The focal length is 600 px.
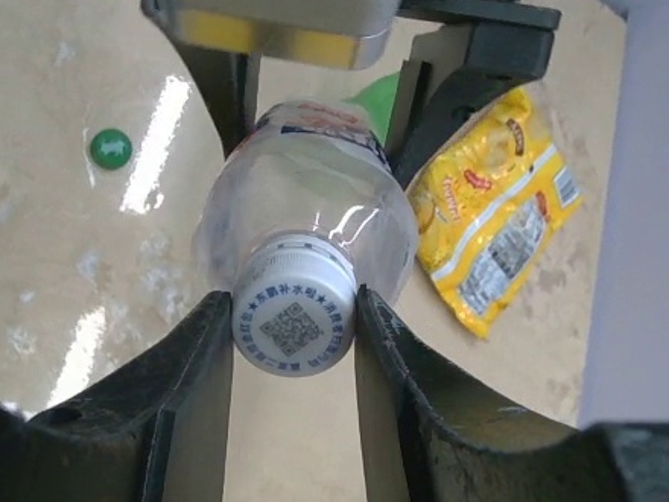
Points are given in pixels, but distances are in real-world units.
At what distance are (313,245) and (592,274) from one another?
672mm

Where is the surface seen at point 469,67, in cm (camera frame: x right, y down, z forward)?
(3.6, -4.9, 16.0)

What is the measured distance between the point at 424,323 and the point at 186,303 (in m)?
0.243

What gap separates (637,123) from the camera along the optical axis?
2.547 ft

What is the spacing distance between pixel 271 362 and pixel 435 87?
118mm

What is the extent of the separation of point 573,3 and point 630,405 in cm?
49.9

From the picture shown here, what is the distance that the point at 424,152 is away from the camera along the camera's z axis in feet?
0.704

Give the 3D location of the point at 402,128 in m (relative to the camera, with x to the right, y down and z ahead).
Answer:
(0.025, -0.046, 0.223)

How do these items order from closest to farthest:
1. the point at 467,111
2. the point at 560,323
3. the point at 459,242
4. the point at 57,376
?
the point at 467,111
the point at 57,376
the point at 459,242
the point at 560,323

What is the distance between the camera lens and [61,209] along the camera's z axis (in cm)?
42.7

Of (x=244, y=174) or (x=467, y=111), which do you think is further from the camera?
(x=467, y=111)

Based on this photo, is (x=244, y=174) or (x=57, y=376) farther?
(x=57, y=376)

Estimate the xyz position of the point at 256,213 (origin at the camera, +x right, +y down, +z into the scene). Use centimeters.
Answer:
(-2.2, -1.0, 16.6)

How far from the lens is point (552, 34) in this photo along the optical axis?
6.01 inches

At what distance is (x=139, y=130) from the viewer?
1.518ft

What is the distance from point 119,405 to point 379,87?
0.430m

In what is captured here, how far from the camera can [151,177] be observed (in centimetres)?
46.5

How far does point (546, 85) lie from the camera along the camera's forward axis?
73.0 centimetres

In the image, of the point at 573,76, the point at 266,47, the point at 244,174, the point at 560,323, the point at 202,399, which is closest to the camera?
the point at 202,399

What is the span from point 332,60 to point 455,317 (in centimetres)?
53.3

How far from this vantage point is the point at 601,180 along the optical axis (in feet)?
2.518

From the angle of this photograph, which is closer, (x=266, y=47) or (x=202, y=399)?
(x=202, y=399)

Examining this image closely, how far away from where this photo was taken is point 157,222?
46.5cm
